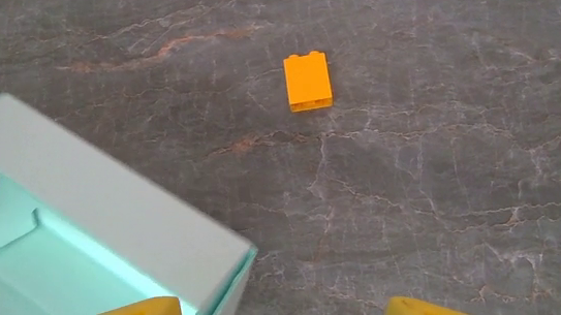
In the robot's view, is the small orange block at (306, 72) narrower than 4.2 centimetres? Write 1 for yes and 0 for no. -> 1
Is the box at (49, 244) sitting left or right of the small orange block at (306, 72) in the photo? -> left
To be placed on the small orange block at (306, 72), does the box at (49, 244) have to go down or up in the frame? -> up
